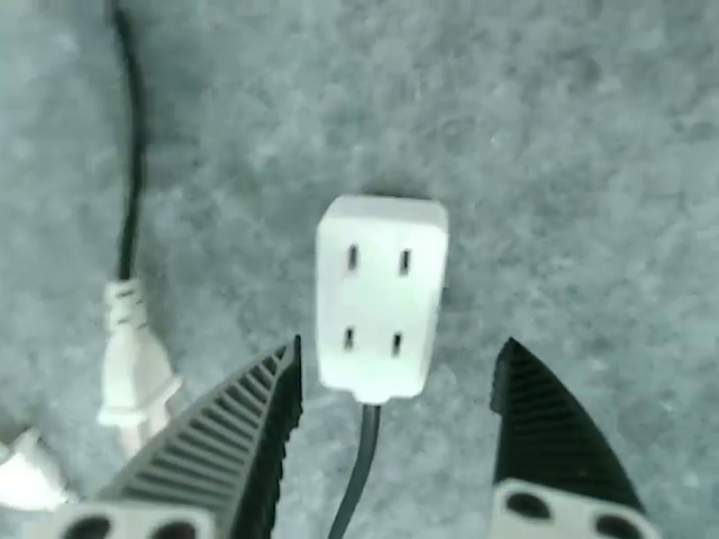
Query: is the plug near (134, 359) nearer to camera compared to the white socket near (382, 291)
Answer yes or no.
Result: No
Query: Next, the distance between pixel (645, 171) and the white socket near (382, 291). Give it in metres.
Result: About 0.072 m
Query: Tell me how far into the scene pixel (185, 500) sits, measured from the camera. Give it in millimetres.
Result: About 79 mm
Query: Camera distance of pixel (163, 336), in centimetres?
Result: About 16.2 cm
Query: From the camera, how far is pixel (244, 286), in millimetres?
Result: About 152 mm
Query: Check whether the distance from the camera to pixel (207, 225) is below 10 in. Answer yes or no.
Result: Yes
